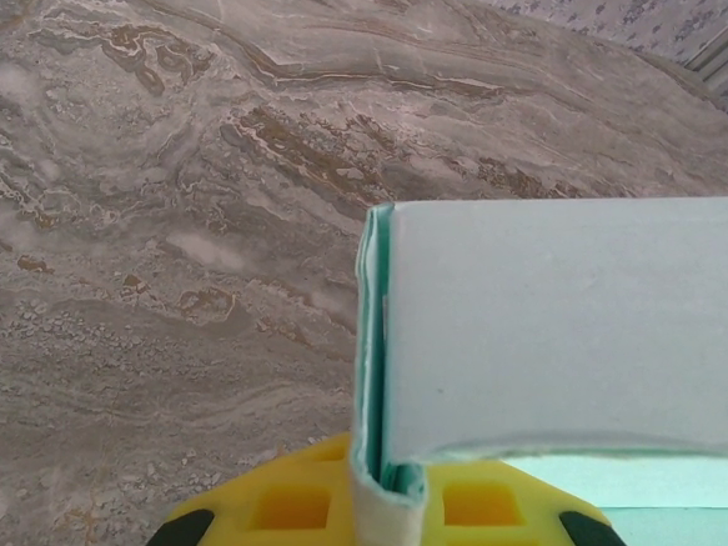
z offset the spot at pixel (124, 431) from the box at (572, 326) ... 116mm
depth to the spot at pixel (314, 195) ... 259mm
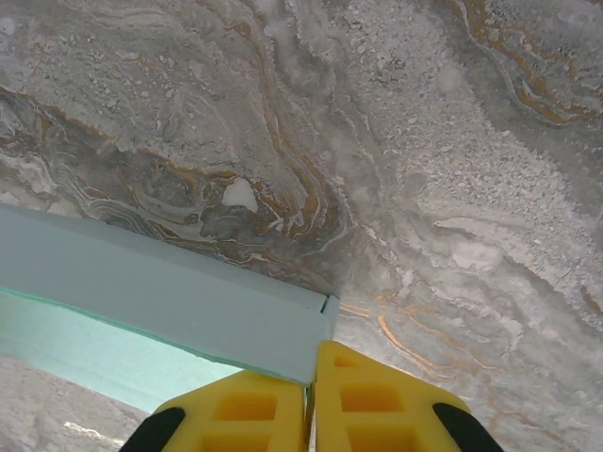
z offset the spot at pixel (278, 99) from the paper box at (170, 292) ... 114mm
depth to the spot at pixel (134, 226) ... 227mm
